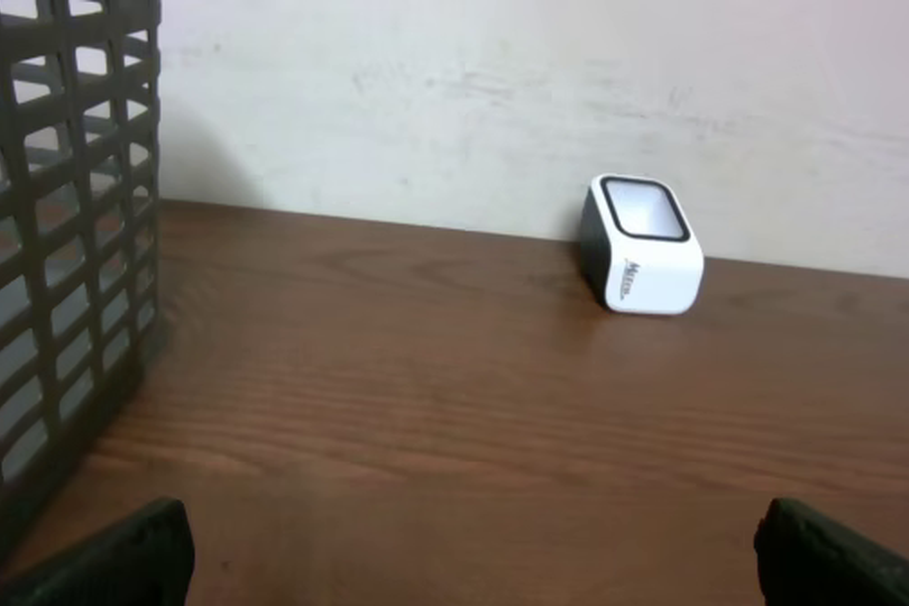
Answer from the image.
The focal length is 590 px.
Prompt: how far is the dark grid basket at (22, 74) in front of gripper along the direction its pointing
[centimeters] No need to be exact. Just the number.
Response: 14

Prompt: how far to strafe and how far to raise or lower to aim at the dark grid basket
[centimeters] No need to be exact.
Response: 15 to the left and 6 up

